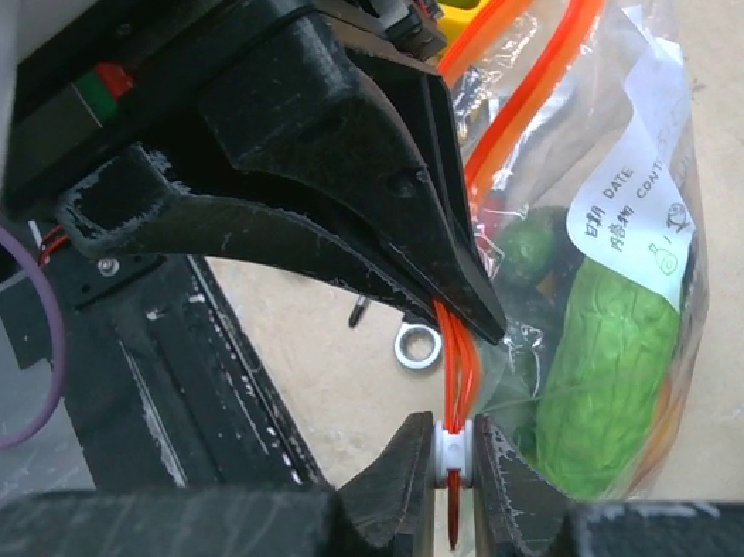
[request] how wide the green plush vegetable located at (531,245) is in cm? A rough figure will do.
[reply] 2cm.
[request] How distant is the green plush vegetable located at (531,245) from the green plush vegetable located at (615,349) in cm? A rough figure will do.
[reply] 5cm.
